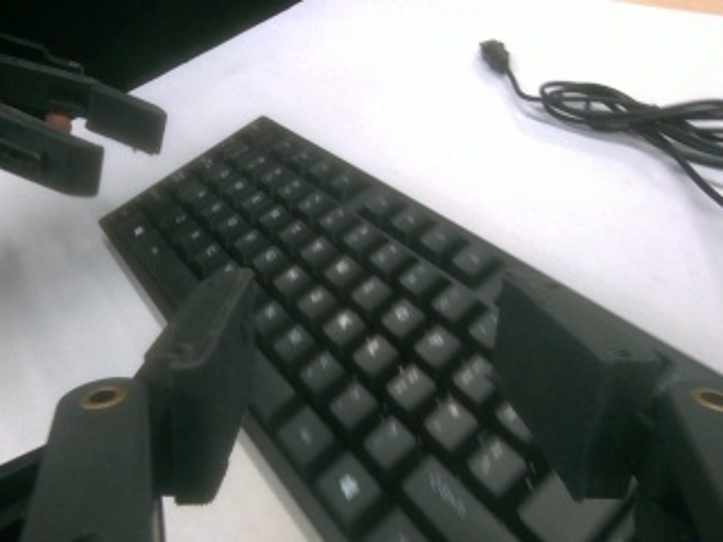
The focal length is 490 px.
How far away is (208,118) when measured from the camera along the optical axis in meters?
0.377

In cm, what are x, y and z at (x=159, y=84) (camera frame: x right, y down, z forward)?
(-18.5, -17.0, 43.7)

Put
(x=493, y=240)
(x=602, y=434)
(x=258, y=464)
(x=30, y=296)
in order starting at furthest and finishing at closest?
(x=30, y=296) > (x=493, y=240) > (x=258, y=464) > (x=602, y=434)

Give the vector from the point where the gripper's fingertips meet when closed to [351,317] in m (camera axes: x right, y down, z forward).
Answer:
(-0.006, 0.012, 0.089)

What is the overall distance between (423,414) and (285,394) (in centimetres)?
5.2

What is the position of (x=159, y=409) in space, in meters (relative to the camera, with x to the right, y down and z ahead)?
(-0.028, 0.020, 0.067)

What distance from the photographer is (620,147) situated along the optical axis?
0.275 meters

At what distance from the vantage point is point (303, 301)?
21.1cm

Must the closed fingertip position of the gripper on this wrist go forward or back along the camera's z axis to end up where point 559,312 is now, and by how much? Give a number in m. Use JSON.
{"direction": "back", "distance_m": 0.031}

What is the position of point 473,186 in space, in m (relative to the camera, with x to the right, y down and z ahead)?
(0.061, -0.047, 0.275)

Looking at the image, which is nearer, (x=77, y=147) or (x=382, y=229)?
(x=77, y=147)

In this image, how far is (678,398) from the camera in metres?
0.066

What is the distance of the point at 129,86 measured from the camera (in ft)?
1.625

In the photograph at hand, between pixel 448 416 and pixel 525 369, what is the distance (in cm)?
8.4

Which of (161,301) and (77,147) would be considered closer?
(77,147)

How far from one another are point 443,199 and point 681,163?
115mm

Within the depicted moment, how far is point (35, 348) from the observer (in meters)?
0.247

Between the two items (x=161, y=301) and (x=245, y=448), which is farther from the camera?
(x=161, y=301)

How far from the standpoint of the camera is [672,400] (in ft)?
0.216

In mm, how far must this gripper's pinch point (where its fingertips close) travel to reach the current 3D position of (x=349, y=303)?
98

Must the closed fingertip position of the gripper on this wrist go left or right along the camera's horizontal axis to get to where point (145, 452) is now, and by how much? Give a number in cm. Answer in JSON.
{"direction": "left", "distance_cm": 2.6}

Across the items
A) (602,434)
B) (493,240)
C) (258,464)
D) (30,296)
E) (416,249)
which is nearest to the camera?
(602,434)

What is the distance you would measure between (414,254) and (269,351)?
0.077 meters

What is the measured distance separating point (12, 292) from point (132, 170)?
116mm

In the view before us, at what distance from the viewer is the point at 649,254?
0.224 meters

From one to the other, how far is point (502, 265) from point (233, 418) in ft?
0.501

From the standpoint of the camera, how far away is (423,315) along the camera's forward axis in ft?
0.641
